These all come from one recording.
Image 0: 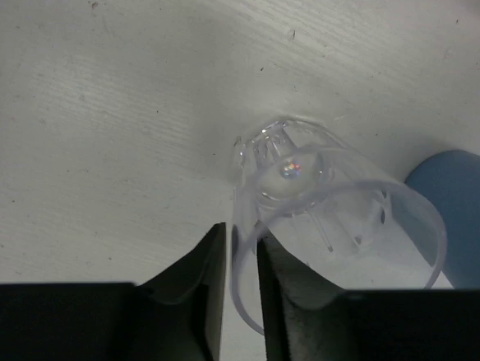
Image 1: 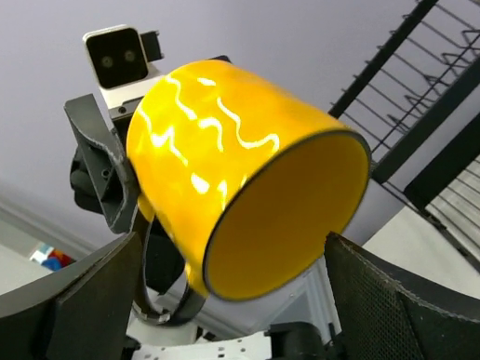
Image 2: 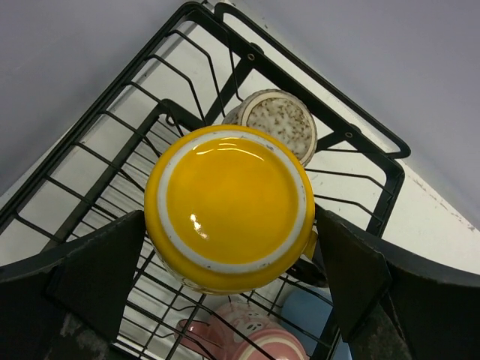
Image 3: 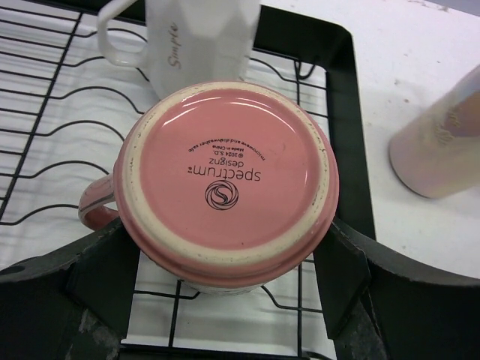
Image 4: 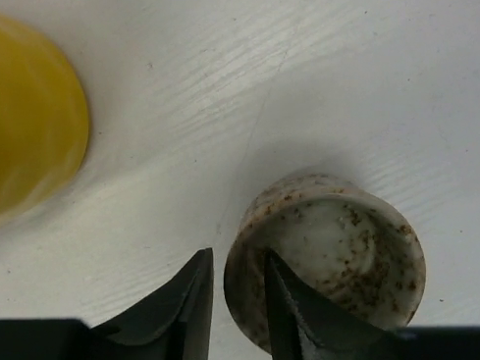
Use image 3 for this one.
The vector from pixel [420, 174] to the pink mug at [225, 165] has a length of 242 mm.
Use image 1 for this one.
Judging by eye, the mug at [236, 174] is 127 mm from the camera.
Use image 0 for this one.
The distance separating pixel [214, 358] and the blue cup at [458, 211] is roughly 142 mm.
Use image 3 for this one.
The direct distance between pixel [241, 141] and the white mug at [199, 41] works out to 107 mm.
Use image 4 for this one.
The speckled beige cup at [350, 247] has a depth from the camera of 164 mm.
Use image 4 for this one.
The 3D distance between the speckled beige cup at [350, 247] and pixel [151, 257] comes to 92 mm.
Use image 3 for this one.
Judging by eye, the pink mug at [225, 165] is 109 mm from the camera.
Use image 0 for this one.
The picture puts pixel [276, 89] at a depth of 183 mm.
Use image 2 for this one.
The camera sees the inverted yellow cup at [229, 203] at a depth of 133 mm.
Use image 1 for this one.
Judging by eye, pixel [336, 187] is 172 mm from the camera.
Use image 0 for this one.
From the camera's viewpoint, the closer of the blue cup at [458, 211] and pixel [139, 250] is the blue cup at [458, 211].
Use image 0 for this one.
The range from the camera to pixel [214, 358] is 83 mm.
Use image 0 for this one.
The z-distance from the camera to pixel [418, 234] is 198 mm.
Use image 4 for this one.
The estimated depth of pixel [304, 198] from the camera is 134 mm.
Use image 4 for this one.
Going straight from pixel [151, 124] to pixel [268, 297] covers 89 mm.
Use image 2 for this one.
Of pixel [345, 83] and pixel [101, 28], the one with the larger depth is pixel [345, 83].
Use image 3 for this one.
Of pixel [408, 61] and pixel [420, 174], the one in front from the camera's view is pixel [420, 174].
